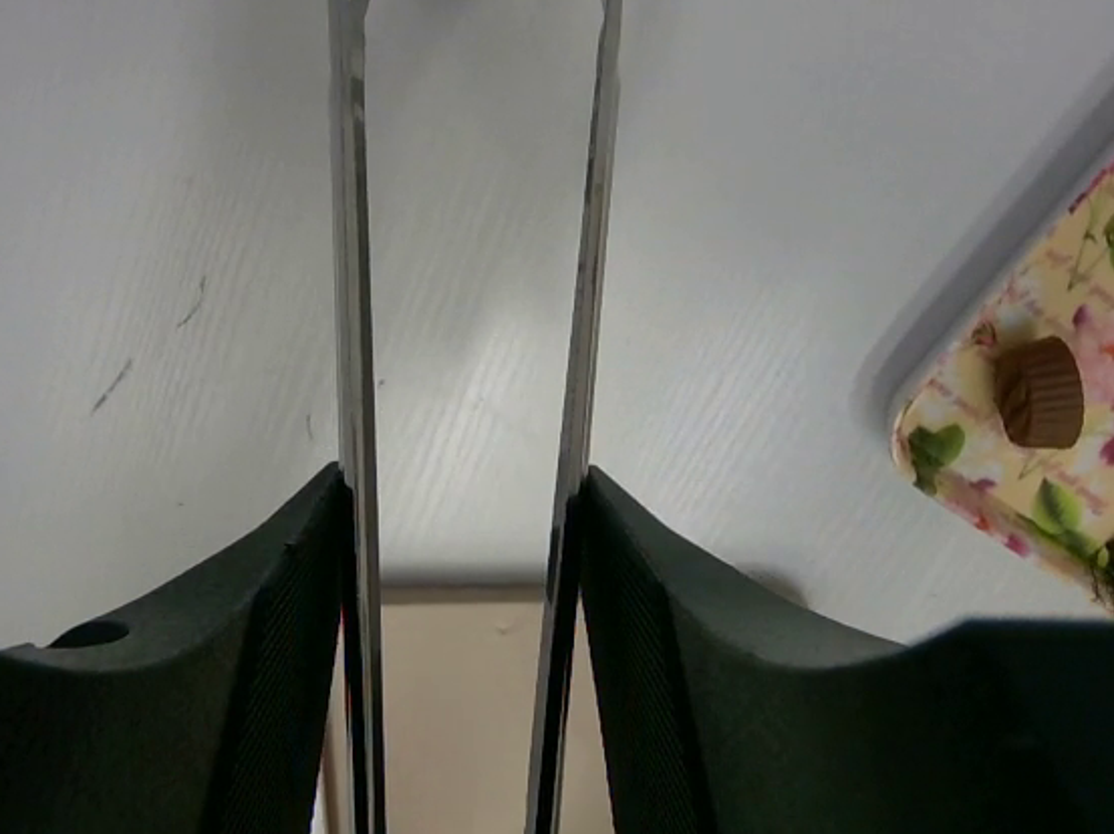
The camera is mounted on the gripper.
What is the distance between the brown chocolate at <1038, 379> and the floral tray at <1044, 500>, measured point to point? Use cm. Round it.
6 centimetres
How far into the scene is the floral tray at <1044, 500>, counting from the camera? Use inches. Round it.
11 inches
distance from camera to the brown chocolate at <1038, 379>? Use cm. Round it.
24 centimetres
